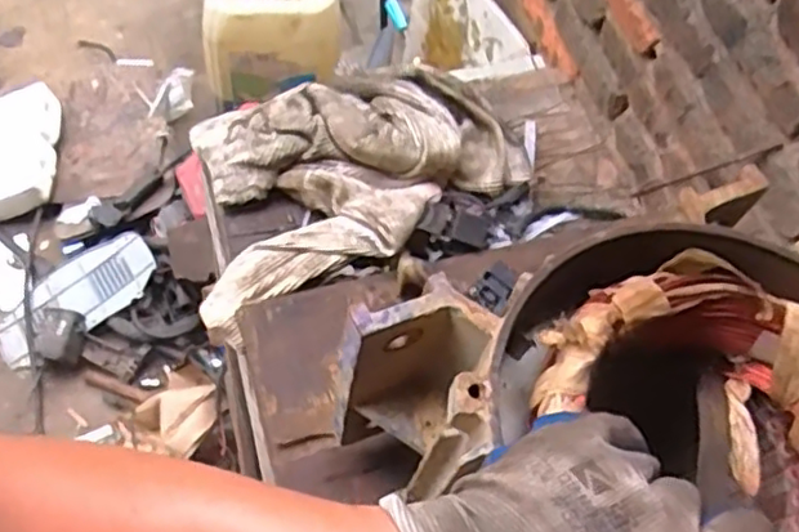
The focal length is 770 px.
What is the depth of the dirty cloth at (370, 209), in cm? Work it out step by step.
Endpoints: (200, 314), (518, 137)
Actual size ≈ 32.8 cm
Size in the image = √((518 - 200)² + (314 - 137)²) = 364 px
Distance = focal length × actual size / size in the image = 770 × 32.8 / 364 = 69.4 cm
